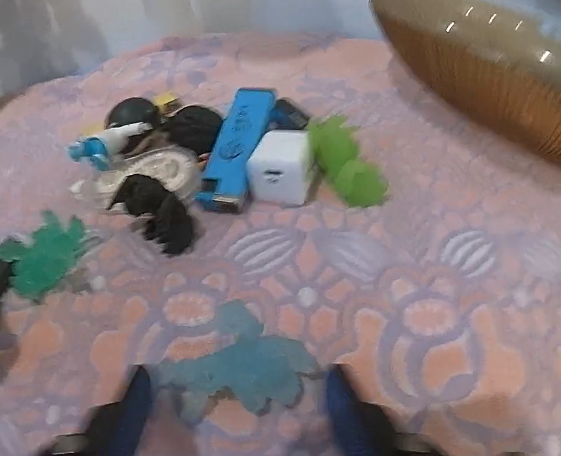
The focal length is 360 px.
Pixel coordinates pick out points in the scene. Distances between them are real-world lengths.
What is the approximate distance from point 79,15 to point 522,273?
56.0 cm

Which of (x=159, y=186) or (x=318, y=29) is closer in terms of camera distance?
(x=159, y=186)

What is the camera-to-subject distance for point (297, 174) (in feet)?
0.548

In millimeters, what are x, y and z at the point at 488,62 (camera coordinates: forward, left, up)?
(148, -106, 86)

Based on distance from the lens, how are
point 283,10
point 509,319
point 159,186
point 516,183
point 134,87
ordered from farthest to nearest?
point 283,10
point 134,87
point 516,183
point 159,186
point 509,319

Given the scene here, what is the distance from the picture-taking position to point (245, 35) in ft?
1.115

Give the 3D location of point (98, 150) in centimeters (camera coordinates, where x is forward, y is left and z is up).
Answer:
(18.8, 10.3, 4.8)

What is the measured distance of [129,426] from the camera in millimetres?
80

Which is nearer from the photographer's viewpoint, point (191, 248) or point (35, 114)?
point (191, 248)

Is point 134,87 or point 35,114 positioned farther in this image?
point 35,114

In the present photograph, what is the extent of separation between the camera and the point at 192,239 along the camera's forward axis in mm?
170

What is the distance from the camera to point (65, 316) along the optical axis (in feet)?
0.468

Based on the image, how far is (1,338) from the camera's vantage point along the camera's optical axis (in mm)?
134

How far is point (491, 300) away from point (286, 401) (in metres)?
0.096

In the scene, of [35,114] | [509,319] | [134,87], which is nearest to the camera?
[509,319]

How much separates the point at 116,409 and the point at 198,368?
0.044 m

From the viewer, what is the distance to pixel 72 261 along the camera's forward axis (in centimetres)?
16.3

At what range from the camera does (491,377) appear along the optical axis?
112 millimetres

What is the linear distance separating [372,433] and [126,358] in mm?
99

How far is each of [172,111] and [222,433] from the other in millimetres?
236

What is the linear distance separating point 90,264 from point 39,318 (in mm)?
38

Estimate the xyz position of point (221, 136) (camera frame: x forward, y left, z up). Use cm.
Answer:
(19.4, 3.1, 5.1)

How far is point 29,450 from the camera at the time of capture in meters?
0.097
